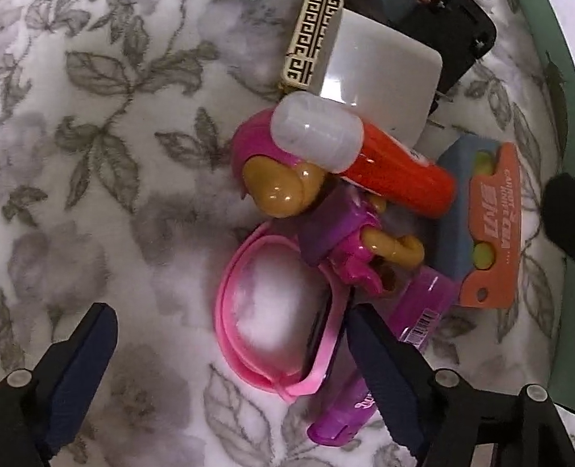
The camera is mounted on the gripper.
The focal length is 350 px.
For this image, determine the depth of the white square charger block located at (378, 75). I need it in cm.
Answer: Roughly 10.6 cm.
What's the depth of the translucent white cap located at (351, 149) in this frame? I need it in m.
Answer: Roughly 0.097 m.
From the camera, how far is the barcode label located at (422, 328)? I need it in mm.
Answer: Roughly 112 mm.
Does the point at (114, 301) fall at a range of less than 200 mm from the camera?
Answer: Yes.
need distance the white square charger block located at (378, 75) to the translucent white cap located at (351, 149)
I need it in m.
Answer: Roughly 0.033 m.
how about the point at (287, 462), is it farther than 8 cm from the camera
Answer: Yes.
